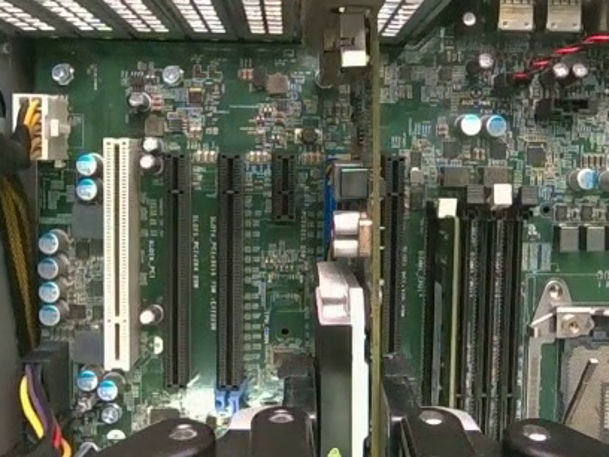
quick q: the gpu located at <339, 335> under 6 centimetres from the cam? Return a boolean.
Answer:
false
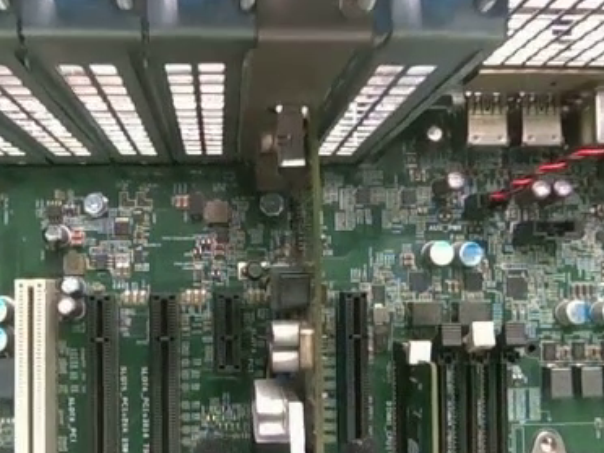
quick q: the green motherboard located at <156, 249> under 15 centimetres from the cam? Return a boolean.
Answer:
false
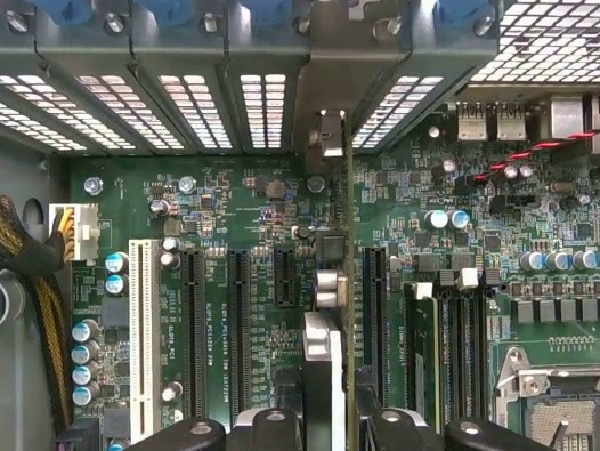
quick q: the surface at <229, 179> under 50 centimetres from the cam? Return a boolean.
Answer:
true
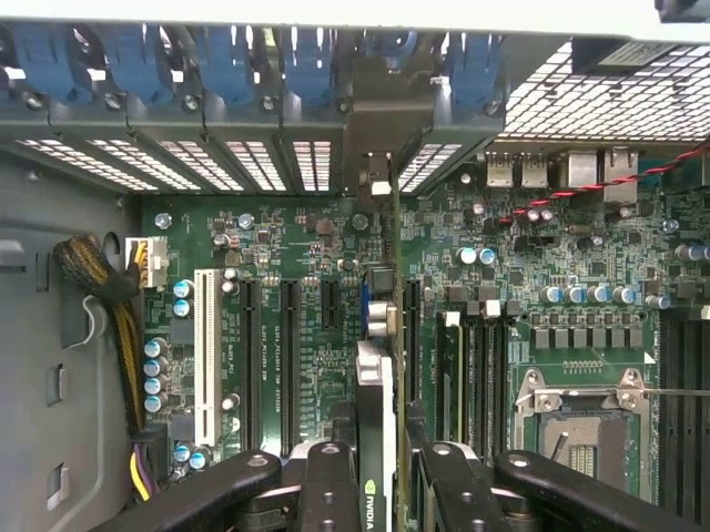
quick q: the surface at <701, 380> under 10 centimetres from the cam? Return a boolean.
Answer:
false
